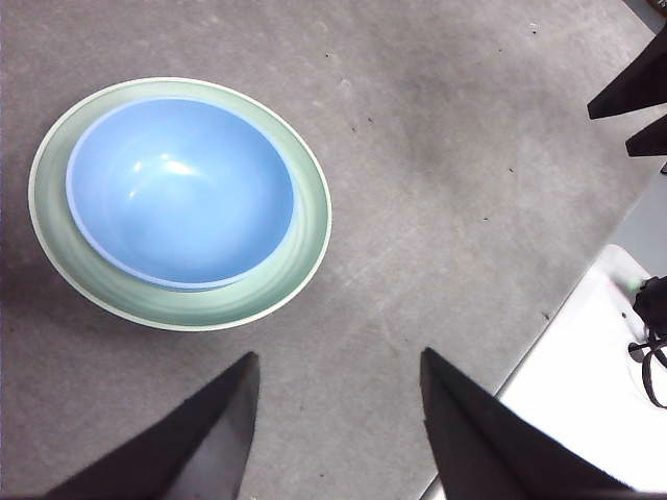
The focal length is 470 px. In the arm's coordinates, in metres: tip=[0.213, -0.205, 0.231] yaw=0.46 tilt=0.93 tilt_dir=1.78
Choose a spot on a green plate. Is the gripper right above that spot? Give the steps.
Green plate: pixel (248, 299)
Spot straight below the gripper: (235, 461)
Gap right in the image ≈ -0.006 m (measured in the arm's xy plane; from this camera angle, the point appears right of the landing spot)
Gap up in the image ≈ 0.097 m
Image right, in the arm's axes = (cos(yaw), sin(yaw)) = (cos(0.46), sin(0.46)) = (0.896, 0.444)
Image up, in the arm's axes = (-sin(yaw), cos(yaw)) = (-0.444, 0.896)
Move = gap right × image right + gap up × image up = -0.006 × (0.896, 0.444) + 0.097 × (-0.444, 0.896) = (-0.048, 0.084) m
Target = tip + move = (0.213, -0.205) + (-0.048, 0.084) = (0.165, -0.121) m
Distance to move = √((-0.048)² + 0.084²) = 0.097 m
Lined up (within 0.02 m)? 0.097 ≥ 0.02, so no
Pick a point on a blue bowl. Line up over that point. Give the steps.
Blue bowl: pixel (179, 190)
Spot straight below the gripper: (235, 461)
Gap right in the image ≈ -0.063 m
Gap up in the image ≈ 0.176 m
Image right, in the arm's axes = (cos(yaw), sin(yaw)) = (cos(0.46), sin(0.46)) = (0.896, 0.444)
Image up, in the arm's axes = (-sin(yaw), cos(yaw)) = (-0.444, 0.896)
Move = gap right × image right + gap up × image up = -0.063 × (0.896, 0.444) + 0.176 × (-0.444, 0.896) = (-0.135, 0.130) m
Target = tip + move = (0.213, -0.205) + (-0.135, 0.130) = (0.078, -0.075) m
Distance to move = √((-0.135)² + 0.130²) = 0.187 m
Lined up to begin with (within 0.02 m)? 0.187 ≥ 0.02, so no
